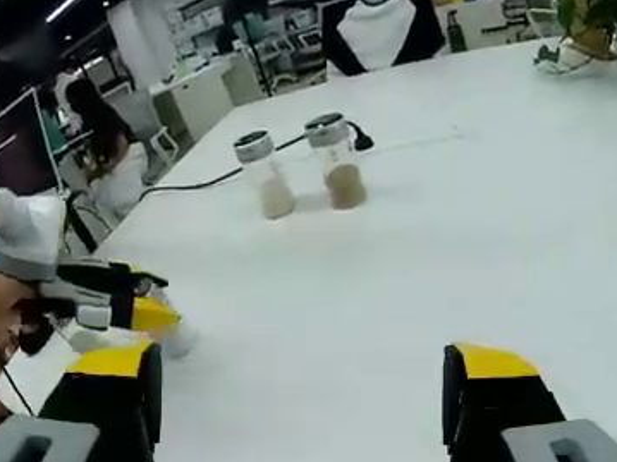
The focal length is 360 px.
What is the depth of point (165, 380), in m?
0.321
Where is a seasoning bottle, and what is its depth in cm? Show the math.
Pixel: (327, 134)
Edge pixels: (321, 116), (355, 206)
Apparent size = √((355 - 321)² + (206 - 116)²) = 96 px
Physical size ≈ 13.1 cm
Distance from the camera = focal length × physical size / apparent size = 360 × 13.1 / 96 = 49.1 cm
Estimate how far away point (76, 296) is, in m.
0.257
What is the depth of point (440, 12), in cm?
246.4
